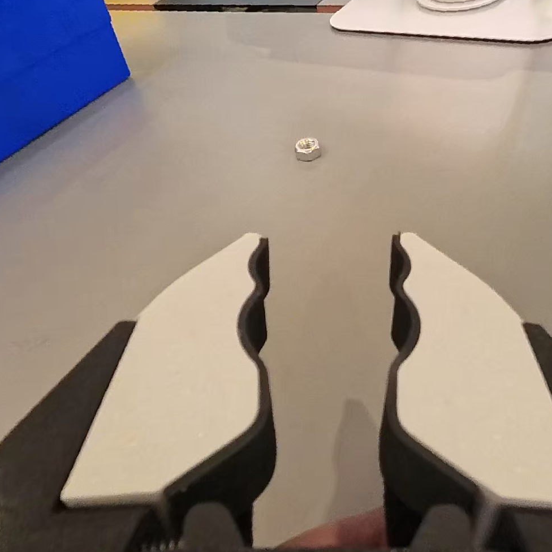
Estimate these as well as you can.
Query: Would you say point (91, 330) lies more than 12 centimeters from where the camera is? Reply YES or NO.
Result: YES
